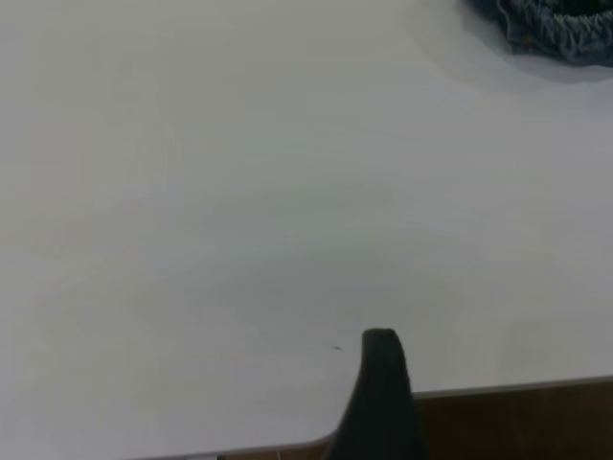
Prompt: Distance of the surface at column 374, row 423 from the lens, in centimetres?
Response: approximately 9.0 cm

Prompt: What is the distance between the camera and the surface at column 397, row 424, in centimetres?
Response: approximately 9.0 cm

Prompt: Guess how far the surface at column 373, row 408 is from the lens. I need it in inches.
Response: approximately 3.7 in

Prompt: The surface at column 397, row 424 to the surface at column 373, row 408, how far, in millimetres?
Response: approximately 5 mm

